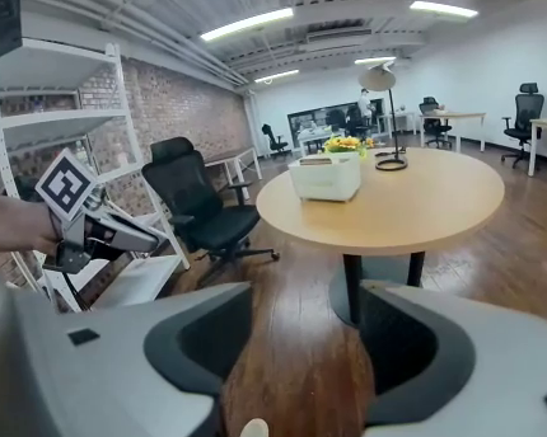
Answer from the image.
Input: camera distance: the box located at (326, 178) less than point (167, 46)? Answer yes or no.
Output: yes
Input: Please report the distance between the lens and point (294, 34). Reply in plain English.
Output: Looks like 2.78 metres.
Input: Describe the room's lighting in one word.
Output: Bright
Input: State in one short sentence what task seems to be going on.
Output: Someone seems to be using hand-held grippers near a table with a white container on it.
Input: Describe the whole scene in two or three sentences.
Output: A round wooden table stands in an open office with a wooden floor, holding a white container and a lamp. Black office chairs, desks, a brick wall and white metal shelves surround it. Gripper jaws fill the bottom of the view, and a hand with another device bearing a square black-and-white marker is at the left.
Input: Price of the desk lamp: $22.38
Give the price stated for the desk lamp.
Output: $22.38
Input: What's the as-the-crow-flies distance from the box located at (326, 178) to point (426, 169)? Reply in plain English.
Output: Straight line: 0.45 metres.
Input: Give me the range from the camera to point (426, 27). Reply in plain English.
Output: I'd estimate 2.12 metres.
